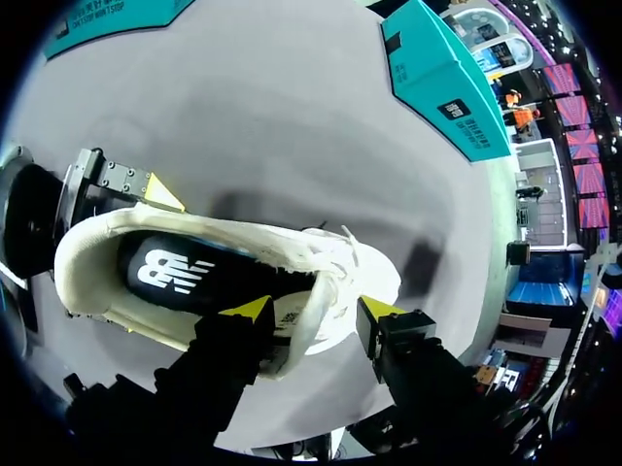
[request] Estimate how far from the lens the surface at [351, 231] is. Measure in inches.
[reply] 9.5 in.
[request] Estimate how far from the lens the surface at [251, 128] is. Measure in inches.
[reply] 7.5 in.
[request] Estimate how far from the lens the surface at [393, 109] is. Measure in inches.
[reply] 11.5 in.
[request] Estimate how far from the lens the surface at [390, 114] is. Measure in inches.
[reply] 11.3 in.
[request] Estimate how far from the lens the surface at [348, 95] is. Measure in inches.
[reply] 9.9 in.
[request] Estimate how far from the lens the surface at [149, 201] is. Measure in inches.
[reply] 4.5 in.
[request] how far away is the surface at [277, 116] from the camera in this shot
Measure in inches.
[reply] 8.0 in.
